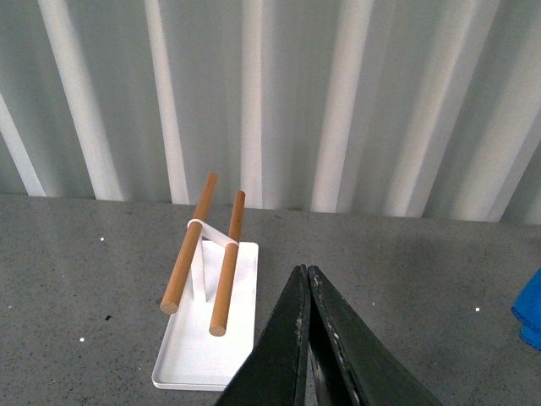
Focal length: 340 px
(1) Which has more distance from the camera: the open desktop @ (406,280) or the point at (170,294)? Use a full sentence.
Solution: Between the point at (170,294) and the open desktop @ (406,280), the greater distance from the camera belongs to the open desktop @ (406,280).
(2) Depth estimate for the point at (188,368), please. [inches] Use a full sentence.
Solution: The point at (188,368) is at a depth of 14.9 in.
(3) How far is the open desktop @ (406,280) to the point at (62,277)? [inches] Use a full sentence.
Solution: The open desktop @ (406,280) and the point at (62,277) are 20.4 in apart.
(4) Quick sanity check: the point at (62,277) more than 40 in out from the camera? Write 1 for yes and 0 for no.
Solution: 0
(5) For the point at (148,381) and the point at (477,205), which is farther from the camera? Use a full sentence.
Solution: For the point at (148,381) versus the point at (477,205), the deeper object is the point at (477,205).
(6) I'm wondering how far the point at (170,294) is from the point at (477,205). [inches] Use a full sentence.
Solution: distance from the point at (477,205) to the point at (170,294) is roughly 25.1 in
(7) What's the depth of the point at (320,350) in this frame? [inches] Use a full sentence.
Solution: From the lens, the point at (320,350) is about 3.1 in away.
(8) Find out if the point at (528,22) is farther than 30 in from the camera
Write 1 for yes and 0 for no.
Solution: 0
